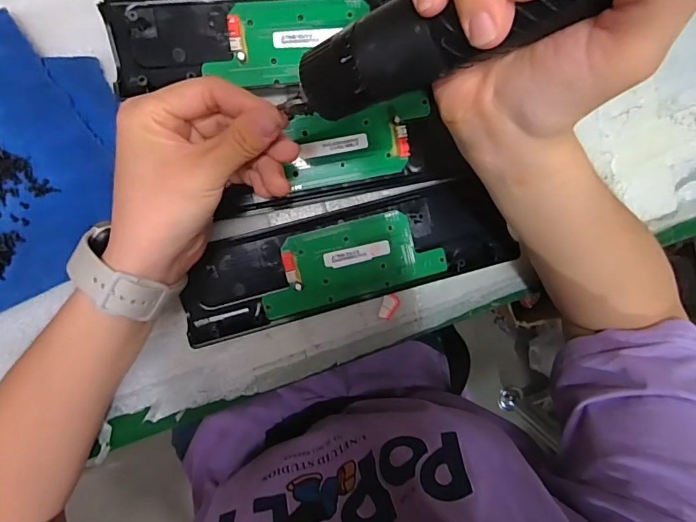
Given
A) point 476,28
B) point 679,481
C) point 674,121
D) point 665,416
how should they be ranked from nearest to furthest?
point 476,28 < point 679,481 < point 665,416 < point 674,121

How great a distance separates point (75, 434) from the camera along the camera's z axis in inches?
10.91

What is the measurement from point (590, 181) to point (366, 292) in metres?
0.164

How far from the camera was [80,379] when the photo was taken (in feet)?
0.836

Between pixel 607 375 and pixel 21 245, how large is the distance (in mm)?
396

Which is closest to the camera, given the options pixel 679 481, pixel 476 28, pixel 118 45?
pixel 476 28

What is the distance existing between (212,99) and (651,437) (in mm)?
302

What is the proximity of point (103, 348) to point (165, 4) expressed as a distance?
22.3 cm

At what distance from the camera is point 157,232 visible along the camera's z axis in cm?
23.0

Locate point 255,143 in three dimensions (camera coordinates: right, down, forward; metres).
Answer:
(-0.048, -0.061, 0.230)

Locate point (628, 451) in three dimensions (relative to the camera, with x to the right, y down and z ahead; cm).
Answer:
(15.4, 10.5, 24.5)

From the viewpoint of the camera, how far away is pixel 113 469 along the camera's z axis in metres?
1.079

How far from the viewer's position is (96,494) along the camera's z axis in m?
1.054

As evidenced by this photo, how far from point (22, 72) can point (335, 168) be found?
0.677 ft

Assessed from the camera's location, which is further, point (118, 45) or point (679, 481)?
point (118, 45)

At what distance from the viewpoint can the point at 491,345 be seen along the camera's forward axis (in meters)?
1.212

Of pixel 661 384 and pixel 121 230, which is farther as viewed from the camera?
pixel 661 384

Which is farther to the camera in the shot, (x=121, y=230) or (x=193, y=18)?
(x=193, y=18)

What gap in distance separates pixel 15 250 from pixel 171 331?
0.114 meters

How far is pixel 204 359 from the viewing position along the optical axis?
0.331m

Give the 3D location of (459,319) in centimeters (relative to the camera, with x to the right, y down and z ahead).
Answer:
(9.1, 4.7, 36.3)

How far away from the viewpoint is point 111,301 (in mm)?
231

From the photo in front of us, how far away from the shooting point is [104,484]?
1.065 meters
